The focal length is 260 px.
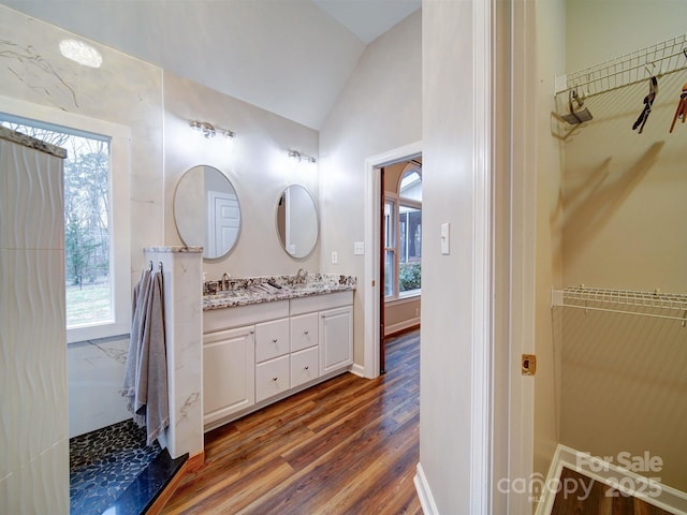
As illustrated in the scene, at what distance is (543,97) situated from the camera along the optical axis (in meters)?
1.14

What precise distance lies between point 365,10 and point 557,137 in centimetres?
187

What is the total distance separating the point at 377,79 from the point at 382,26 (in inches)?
15.8

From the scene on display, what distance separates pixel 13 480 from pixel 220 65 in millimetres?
2583

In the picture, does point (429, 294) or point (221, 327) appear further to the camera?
point (221, 327)

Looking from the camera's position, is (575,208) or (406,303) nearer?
(575,208)

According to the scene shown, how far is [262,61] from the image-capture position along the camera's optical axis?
2256mm

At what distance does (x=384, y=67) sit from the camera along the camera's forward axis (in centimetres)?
239

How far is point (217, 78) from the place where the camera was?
2184 mm

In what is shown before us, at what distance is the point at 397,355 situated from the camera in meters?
3.13

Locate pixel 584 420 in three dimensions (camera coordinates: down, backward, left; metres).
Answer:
(0.91, -1.47, -1.34)

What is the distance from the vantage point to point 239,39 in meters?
2.06

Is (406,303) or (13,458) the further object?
(406,303)

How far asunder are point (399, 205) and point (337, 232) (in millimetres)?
1717

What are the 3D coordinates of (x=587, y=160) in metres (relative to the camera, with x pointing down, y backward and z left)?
(-0.53, -1.43, -1.32)

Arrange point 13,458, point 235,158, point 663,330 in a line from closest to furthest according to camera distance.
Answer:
1. point 13,458
2. point 663,330
3. point 235,158

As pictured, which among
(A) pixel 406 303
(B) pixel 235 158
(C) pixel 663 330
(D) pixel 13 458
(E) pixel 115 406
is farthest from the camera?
(A) pixel 406 303

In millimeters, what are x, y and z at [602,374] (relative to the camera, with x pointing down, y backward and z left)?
(630, -1410, -1391)

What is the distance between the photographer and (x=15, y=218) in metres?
0.59

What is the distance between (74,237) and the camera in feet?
5.51

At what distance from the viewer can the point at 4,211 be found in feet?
1.87

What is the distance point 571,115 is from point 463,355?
1.41 m

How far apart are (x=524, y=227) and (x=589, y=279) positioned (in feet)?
3.88
